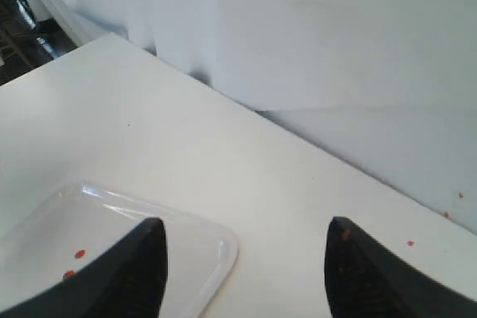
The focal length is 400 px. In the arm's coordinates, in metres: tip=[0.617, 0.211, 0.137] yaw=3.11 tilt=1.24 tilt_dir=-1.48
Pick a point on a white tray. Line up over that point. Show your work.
White tray: pixel (86, 216)
Going straight down, the gripper lands: below the image
Error right in the image ≈ -0.217 m
Error up in the image ≈ 0.210 m
Image right, in the arm's axes = (cos(yaw), sin(yaw)) = (cos(3.11), sin(3.11)) = (-1.000, 0.032)
Image up, in the arm's axes = (-sin(yaw), cos(yaw)) = (-0.032, -1.000)
Move = error right · image right + error up · image up = -0.217 · (-1.000, 0.032) + 0.210 · (-0.032, -1.000) = (0.210, -0.217) m
New position = tip + move = (0.617, 0.211) + (0.210, -0.217) = (0.827, -0.006) m
Distance to move = √(0.210² + (-0.217)²) = 0.302 m
Lined up before moving (within 0.02 m)? 0.302 ≥ 0.02, so no
